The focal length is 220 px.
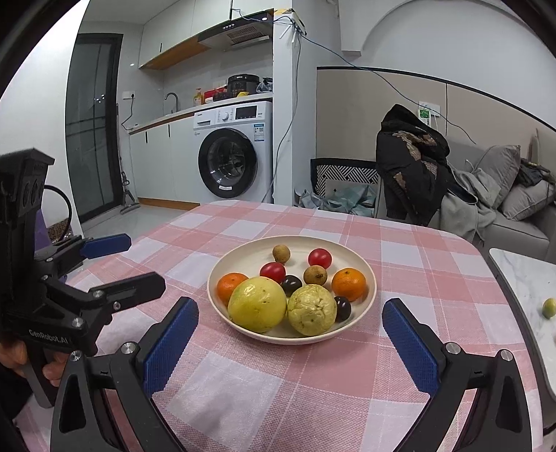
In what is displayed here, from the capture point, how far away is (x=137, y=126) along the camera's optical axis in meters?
1.862

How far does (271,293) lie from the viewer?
18.7 centimetres

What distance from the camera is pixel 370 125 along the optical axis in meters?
1.479

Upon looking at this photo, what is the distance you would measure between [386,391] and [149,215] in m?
2.275

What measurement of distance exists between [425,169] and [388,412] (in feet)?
3.082

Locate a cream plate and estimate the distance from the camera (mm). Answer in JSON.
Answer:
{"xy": [243, 257], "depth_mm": 316}

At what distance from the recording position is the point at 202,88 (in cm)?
196.1

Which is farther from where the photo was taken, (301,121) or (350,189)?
(350,189)

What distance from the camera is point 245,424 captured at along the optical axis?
0.116 meters

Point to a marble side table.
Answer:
(523, 289)

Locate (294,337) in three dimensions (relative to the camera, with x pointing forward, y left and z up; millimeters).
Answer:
(195, -15, -107)

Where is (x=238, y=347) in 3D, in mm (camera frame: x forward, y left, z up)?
(189, 40, -116)

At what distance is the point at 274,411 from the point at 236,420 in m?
0.030

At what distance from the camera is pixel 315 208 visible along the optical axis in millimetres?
1402

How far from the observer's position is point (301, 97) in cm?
128.0

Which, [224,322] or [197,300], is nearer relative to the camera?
[224,322]

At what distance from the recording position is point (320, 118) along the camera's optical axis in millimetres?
1629

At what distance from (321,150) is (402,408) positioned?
1809 mm

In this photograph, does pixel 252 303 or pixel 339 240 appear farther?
pixel 339 240
